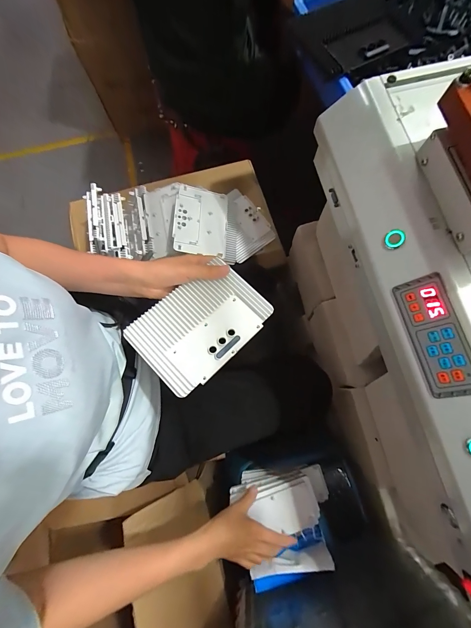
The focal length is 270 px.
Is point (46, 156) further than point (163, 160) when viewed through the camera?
Yes

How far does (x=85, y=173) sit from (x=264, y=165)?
1077mm

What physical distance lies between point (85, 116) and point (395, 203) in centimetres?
179.3

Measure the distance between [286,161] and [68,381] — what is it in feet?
2.834

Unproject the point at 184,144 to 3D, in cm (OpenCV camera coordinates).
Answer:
(-20.5, -67.6, 108.3)

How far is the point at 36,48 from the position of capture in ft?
4.258

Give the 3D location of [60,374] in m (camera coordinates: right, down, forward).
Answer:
(-0.160, 0.055, 0.249)

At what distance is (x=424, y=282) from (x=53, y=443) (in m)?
0.370

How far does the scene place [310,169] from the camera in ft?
2.702

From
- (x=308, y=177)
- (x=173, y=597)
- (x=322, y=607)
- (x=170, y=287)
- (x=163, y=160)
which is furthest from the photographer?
(x=163, y=160)

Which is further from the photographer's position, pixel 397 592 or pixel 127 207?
pixel 127 207

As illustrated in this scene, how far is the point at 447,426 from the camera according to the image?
25.9cm

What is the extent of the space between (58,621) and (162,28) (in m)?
1.171

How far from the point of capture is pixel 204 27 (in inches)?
31.12

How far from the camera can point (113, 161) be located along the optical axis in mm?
1409

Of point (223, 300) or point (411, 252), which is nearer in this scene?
point (411, 252)

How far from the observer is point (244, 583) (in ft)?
1.852

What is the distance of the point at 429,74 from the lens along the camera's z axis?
309 mm

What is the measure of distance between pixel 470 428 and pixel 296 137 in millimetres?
754

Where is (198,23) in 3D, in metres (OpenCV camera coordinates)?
(-0.108, -0.850, 0.795)

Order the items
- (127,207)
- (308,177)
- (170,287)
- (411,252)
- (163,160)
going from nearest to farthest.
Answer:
1. (411,252)
2. (170,287)
3. (127,207)
4. (308,177)
5. (163,160)

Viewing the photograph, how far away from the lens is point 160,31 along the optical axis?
72.4cm

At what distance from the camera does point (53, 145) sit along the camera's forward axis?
1.420m
